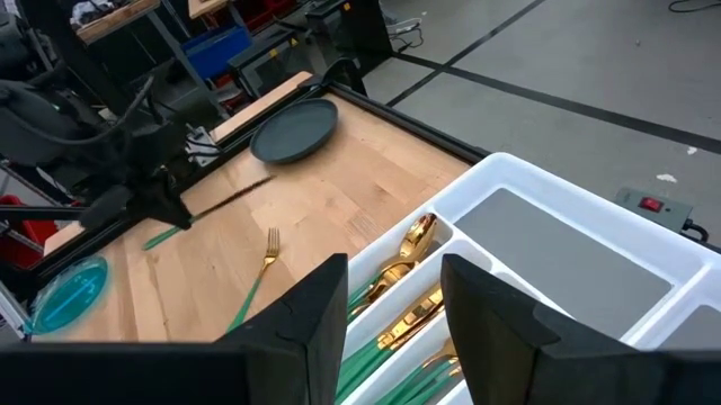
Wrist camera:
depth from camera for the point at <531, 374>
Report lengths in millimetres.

It's about 61 millimetres away.

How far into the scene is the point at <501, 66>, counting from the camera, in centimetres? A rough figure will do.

Roughly 214 centimetres from the viewpoint.

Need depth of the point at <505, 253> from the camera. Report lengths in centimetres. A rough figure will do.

Roughly 42 centimetres.

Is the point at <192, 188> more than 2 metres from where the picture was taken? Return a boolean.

false

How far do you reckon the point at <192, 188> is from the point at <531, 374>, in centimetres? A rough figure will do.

That's roughly 81 centimetres.

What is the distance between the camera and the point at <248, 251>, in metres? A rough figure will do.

Close to 0.58 metres.

